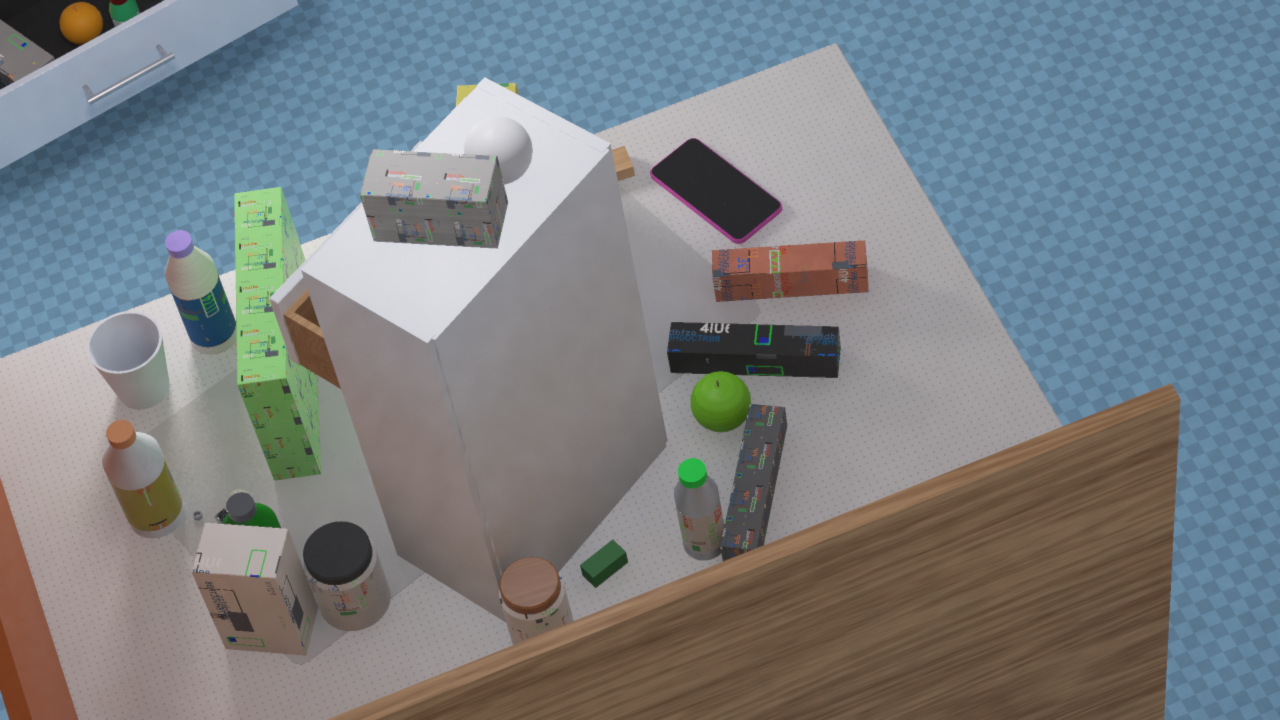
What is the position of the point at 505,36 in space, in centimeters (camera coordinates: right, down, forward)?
(-21.2, -51.1, 487.0)

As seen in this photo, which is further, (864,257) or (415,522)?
(864,257)

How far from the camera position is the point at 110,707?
3316mm

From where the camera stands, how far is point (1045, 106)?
4664mm

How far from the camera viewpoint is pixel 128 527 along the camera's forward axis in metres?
3.45

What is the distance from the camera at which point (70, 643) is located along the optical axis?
3369mm

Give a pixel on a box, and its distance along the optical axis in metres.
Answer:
[260, 340], 3.338 metres

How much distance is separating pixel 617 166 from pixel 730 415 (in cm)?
40.7

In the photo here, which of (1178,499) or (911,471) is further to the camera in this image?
(1178,499)

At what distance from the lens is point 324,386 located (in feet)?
11.58

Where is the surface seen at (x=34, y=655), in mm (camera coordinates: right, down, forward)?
(-609, 297, 3102)

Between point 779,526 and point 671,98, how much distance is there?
1.52m

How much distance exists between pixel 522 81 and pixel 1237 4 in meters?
1.11

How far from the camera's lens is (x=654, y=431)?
3.38m

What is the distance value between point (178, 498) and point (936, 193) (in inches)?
61.43

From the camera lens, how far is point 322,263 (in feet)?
9.72

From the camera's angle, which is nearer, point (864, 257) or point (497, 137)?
point (497, 137)

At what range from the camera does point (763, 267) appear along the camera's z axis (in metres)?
3.50
